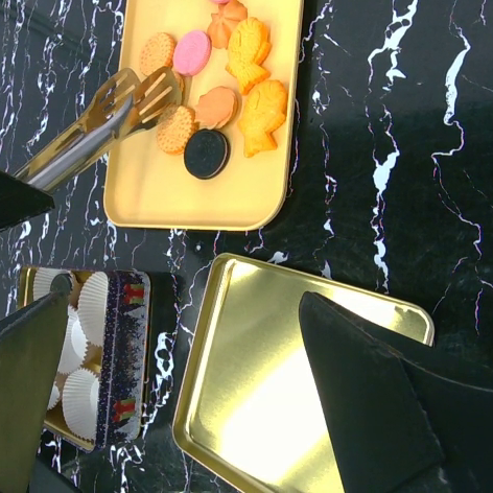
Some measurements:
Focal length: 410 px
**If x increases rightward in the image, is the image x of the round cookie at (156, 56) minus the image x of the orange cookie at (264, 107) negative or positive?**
negative

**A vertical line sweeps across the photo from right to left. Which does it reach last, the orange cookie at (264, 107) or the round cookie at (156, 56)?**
the round cookie

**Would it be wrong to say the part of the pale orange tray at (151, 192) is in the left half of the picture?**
no

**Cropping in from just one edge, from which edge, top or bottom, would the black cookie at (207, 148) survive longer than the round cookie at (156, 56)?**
top

